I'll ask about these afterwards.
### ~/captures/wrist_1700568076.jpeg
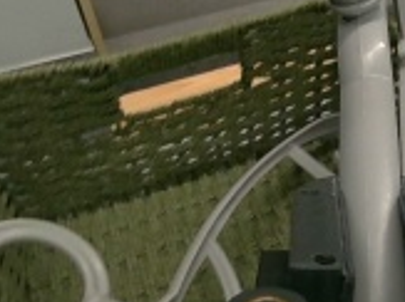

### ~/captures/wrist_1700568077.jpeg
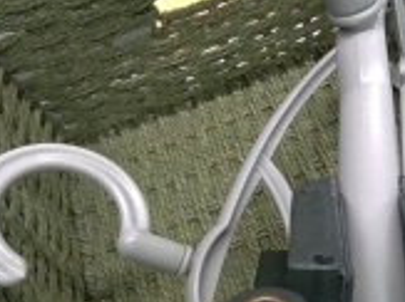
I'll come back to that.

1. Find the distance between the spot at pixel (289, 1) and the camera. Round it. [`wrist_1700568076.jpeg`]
1.74 m
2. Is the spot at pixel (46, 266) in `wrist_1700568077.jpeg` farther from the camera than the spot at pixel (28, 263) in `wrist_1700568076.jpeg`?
no
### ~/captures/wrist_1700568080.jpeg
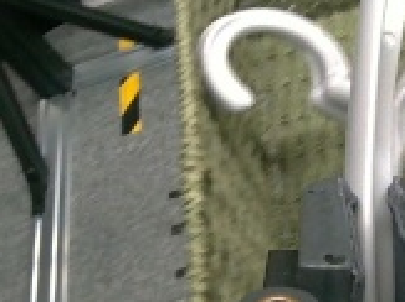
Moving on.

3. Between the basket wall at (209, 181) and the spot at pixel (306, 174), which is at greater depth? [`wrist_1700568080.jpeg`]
the spot at pixel (306, 174)
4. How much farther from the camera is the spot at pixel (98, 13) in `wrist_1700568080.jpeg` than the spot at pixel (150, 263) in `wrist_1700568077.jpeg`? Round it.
1.08 m
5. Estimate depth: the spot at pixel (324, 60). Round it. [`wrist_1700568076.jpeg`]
0.38 m
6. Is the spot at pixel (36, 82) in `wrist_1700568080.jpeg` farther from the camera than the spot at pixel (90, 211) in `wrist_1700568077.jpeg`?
yes
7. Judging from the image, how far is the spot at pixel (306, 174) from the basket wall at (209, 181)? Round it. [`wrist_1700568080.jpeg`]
0.13 m
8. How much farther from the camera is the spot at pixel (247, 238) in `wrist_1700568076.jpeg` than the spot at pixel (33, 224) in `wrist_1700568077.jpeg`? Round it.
0.09 m
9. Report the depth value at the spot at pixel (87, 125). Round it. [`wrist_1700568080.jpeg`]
1.31 m
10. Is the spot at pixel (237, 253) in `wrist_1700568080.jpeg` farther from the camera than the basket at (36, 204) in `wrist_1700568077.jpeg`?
no
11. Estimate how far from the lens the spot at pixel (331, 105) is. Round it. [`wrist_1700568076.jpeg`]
0.40 m
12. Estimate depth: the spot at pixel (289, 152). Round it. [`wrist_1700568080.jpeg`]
0.31 m
